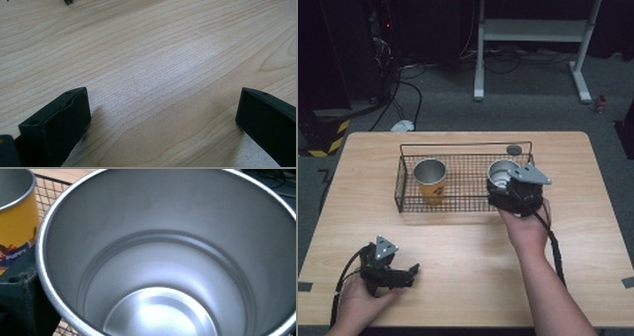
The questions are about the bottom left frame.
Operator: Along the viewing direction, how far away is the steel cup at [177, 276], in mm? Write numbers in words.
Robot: One hundred sixteen millimetres.
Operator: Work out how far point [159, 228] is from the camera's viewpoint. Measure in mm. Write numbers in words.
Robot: One hundred four millimetres.
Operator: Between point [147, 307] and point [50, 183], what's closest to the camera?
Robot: Point [147, 307].
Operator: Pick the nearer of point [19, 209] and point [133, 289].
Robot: Point [133, 289].
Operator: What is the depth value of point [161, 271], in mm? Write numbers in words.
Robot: One hundred sixteen millimetres.
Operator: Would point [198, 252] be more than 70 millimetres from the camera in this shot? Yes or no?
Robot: Yes.
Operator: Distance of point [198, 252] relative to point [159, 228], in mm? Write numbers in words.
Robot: Nineteen millimetres.
